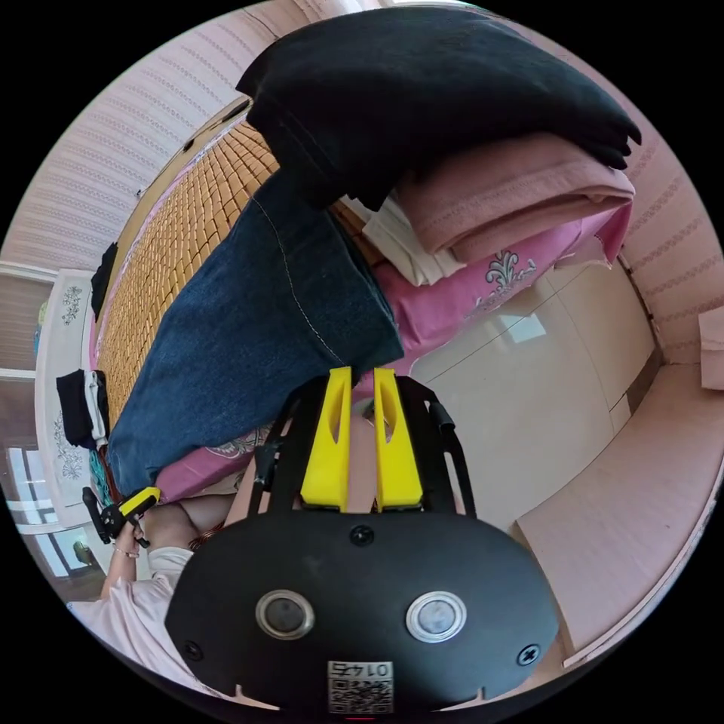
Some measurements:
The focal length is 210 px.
pixel <358, 231> camera depth: 17 cm.
distance from camera to pixel <501, 326>: 50 cm.
closer to camera (pixel <318, 444> vs pixel <364, 231>): Pixel <318, 444>.
pixel <512, 265> camera depth: 16 cm.
farther object (pixel <484, 285> | pixel <479, 443>): Pixel <479, 443>.
point-to-point distance pixel <318, 444>–pixel <512, 265>: 22 cm.
